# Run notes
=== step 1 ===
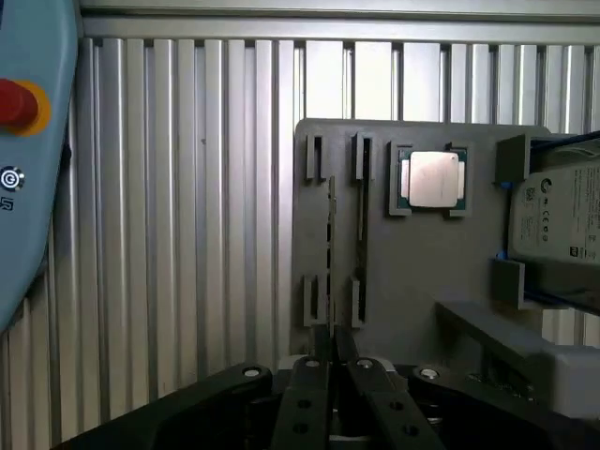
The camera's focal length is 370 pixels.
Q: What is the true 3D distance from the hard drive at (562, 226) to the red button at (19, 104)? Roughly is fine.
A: 36 centimetres
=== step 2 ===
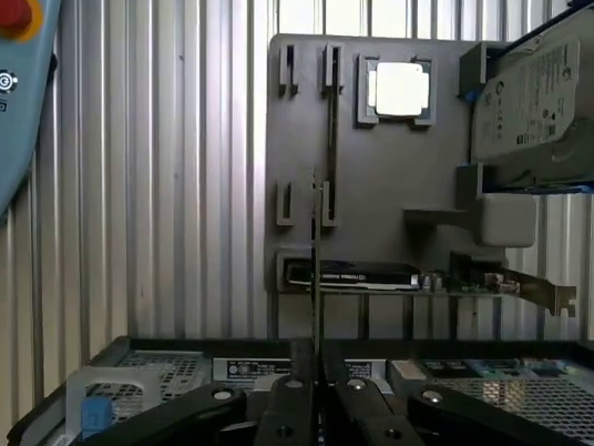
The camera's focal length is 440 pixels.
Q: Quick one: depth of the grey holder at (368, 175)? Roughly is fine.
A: 37 centimetres
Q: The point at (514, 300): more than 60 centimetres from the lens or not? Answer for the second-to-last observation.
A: no
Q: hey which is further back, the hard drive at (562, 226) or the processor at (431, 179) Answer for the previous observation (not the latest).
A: the processor
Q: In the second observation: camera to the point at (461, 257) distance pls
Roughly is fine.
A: 36 centimetres
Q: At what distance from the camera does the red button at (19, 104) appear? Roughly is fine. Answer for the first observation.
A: 23 centimetres
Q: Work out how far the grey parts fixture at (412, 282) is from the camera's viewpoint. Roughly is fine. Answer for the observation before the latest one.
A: 30 centimetres
